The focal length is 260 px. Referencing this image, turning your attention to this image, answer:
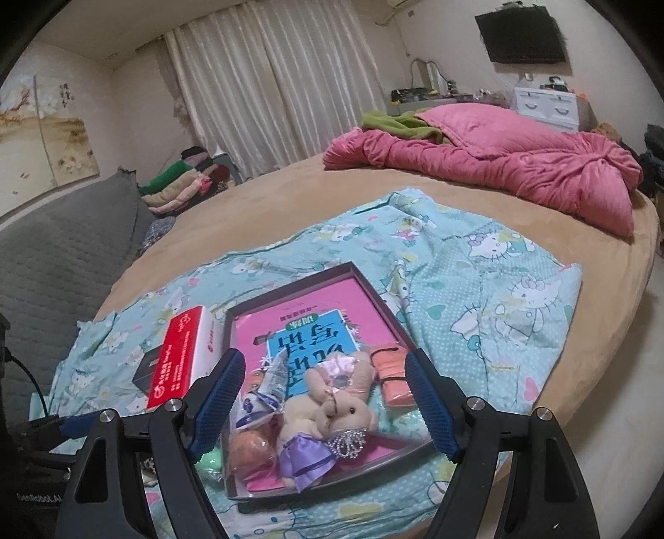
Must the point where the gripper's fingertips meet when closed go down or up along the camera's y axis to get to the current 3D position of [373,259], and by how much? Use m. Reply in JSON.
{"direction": "up", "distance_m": 0.081}

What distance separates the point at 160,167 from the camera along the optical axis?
2187 mm

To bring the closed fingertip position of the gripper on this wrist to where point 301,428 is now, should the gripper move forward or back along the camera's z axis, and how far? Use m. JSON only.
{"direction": "forward", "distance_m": 0.079}

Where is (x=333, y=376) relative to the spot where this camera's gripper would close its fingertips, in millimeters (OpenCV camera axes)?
(5, 53, 105)

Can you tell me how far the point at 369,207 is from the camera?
660 millimetres

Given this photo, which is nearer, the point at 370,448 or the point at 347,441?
the point at 347,441

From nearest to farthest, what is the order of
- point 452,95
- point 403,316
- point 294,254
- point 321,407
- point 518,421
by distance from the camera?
1. point 518,421
2. point 321,407
3. point 403,316
4. point 294,254
5. point 452,95

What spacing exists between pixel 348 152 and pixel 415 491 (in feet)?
3.779

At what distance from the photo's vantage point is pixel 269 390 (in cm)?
24.1

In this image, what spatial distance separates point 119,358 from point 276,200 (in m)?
0.825

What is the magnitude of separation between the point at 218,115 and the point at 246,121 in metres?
0.336

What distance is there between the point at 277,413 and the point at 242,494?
0.098 meters

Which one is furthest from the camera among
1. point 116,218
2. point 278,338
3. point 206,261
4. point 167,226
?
point 167,226

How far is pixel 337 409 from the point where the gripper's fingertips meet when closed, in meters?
0.093

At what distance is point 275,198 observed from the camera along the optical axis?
104.2 cm

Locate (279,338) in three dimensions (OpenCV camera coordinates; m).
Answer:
(-0.070, 0.080, 0.367)

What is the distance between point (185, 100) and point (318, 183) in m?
2.320

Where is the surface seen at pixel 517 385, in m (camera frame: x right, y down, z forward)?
(0.193, 0.104, 0.192)

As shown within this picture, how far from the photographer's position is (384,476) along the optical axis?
0.596 feet

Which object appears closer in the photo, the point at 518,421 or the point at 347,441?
the point at 518,421

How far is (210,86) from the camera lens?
1.944 metres

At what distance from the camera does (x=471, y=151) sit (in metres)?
0.621

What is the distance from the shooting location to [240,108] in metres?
2.196

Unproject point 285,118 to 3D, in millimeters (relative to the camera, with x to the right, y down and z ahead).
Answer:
(-470, -1856, 2428)

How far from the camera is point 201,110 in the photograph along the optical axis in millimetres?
2059

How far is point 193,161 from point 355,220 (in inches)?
83.22
